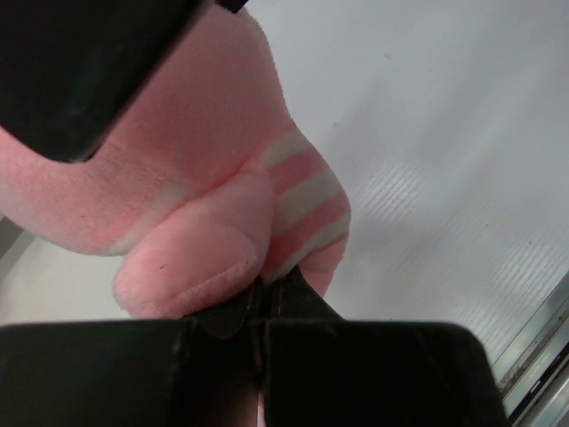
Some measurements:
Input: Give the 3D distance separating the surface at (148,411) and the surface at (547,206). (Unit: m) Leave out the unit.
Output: 0.350
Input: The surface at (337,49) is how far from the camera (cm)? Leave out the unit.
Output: 37.7
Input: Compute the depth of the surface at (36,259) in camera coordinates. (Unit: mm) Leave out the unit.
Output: 411
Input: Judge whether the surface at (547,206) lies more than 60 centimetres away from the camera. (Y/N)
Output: N
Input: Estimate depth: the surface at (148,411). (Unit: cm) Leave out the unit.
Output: 3.1
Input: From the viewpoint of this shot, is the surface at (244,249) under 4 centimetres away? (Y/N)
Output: N
